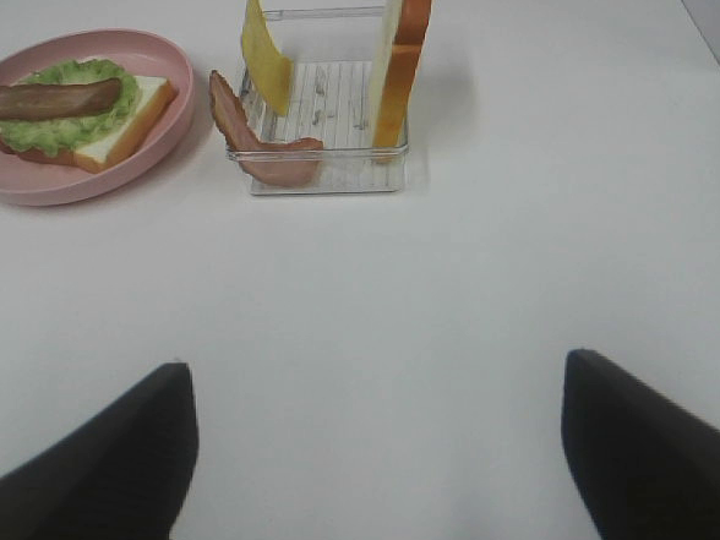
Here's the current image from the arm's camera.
I'd like the distance from the camera to the surface at 352,309.
(a) 1231 millimeters (b) 2134 millimeters (c) 409 millimeters (d) 710 millimeters
c

Camera-to-surface at 272,61 range?
(a) 983 millimeters (b) 289 millimeters (c) 157 millimeters (d) 533 millimeters
d

How far is the surface at 266,251 to the surface at 167,332?
(a) 129 millimeters (b) 190 millimeters (c) 87 millimeters
c

how far away is the surface at 690,387 from the camera in this shot
(a) 359 millimeters (b) 613 millimeters
a

